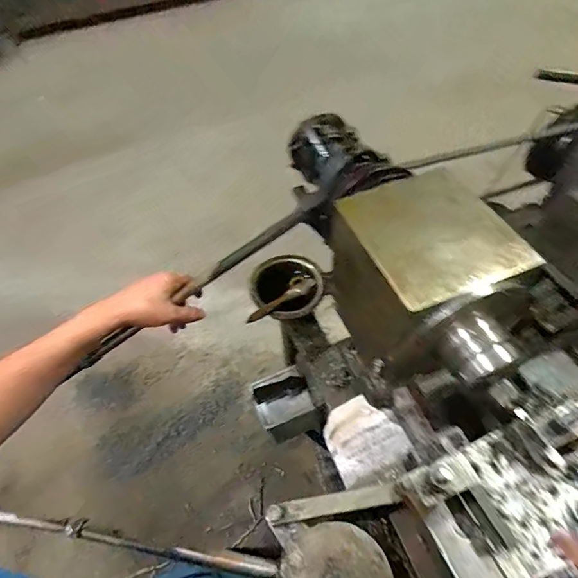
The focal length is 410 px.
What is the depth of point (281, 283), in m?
0.713
